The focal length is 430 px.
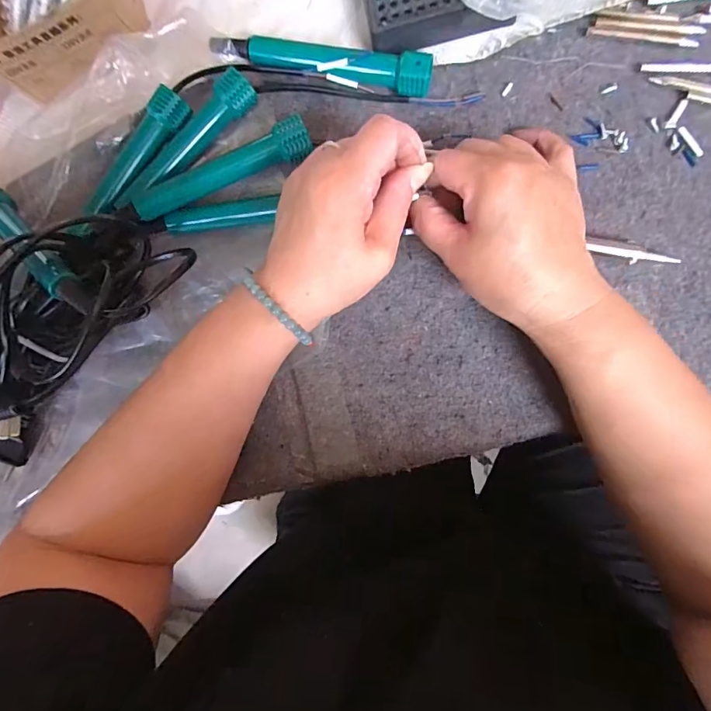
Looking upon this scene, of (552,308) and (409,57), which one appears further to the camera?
(409,57)

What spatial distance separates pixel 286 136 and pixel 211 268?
9.7cm

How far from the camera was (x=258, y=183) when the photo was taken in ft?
0.932

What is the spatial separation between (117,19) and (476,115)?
23.6 centimetres

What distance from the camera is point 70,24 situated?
26.6 centimetres

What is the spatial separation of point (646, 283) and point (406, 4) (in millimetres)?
226

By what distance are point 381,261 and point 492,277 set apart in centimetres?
5.7

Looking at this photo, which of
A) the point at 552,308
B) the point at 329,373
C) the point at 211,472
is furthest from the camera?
the point at 329,373

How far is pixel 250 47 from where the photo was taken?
0.928 ft

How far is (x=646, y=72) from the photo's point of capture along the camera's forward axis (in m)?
0.261

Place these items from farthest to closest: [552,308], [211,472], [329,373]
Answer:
[329,373], [211,472], [552,308]

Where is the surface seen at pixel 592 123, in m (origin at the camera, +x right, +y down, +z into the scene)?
(0.145, -0.143, 0.264)

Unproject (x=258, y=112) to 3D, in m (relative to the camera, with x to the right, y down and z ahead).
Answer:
(-0.066, -0.165, 0.292)

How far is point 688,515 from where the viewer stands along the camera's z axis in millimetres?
200

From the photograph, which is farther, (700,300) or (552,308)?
(700,300)

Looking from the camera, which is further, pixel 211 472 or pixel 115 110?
pixel 115 110

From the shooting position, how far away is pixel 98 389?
0.983 feet

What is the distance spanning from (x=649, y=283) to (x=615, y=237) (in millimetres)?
34

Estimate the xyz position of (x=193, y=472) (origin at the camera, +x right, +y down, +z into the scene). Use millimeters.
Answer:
(-92, 67, 245)

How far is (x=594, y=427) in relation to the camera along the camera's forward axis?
0.725 feet

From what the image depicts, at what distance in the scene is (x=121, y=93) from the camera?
11.03 inches

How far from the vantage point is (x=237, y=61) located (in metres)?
0.283

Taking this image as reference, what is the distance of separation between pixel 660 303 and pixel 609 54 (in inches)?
6.16
